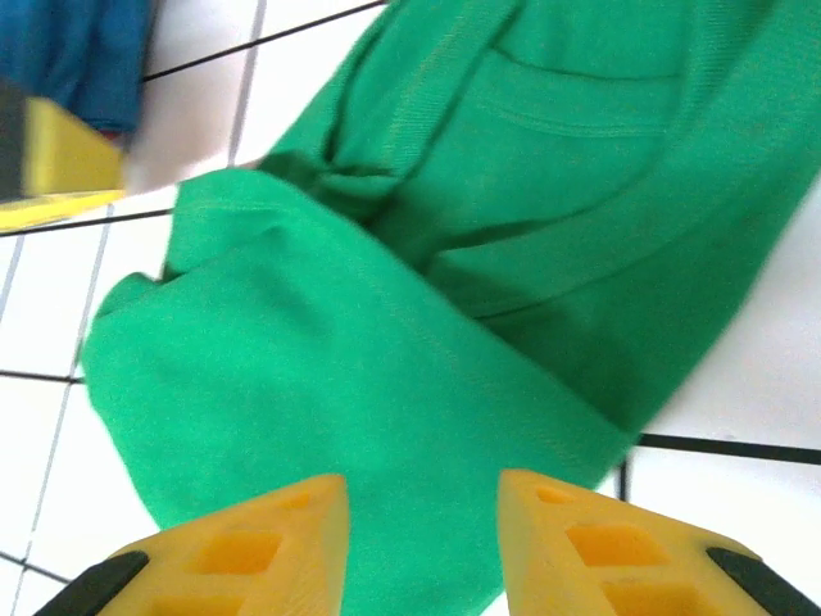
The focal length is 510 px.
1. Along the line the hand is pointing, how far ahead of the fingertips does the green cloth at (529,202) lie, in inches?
About 4.6 inches
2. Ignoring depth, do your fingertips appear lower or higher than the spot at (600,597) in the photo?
Higher
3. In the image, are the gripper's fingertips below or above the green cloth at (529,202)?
Below
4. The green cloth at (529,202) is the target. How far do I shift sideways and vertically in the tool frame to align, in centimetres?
4.1 centimetres right, 2.6 centimetres up
